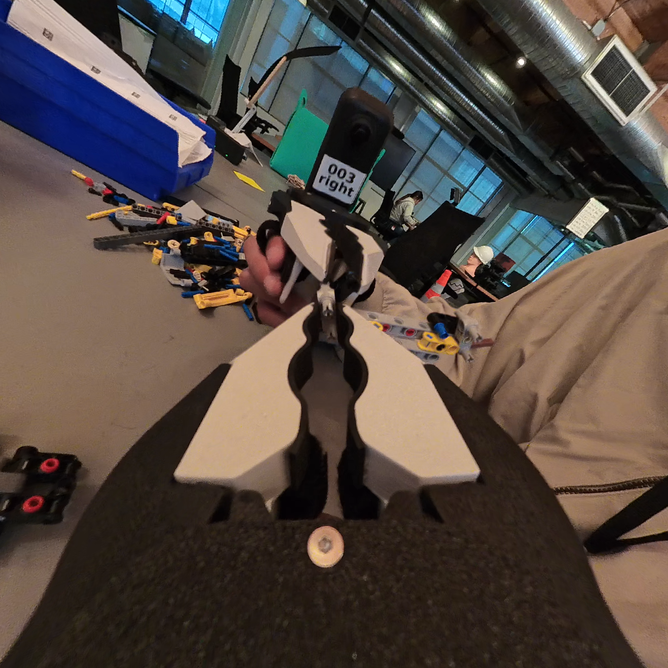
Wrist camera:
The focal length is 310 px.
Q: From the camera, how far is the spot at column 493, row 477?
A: 6.4 centimetres
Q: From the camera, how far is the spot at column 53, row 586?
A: 4.8 centimetres
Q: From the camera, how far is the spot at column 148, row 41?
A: 377.0 centimetres
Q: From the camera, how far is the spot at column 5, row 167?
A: 30.6 centimetres
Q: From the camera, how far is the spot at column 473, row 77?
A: 418.0 centimetres
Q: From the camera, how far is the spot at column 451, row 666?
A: 3.9 centimetres
